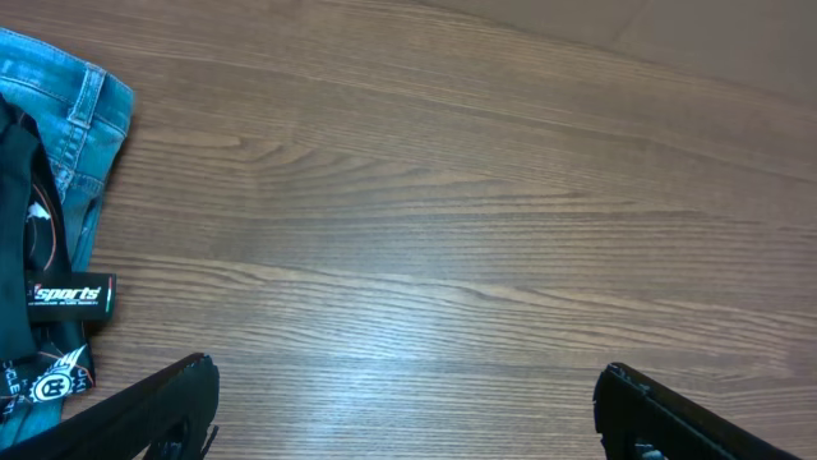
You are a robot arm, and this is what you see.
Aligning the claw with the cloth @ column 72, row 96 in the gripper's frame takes 24 cm left and 3 cm up.
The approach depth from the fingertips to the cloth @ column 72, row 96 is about 23 cm.
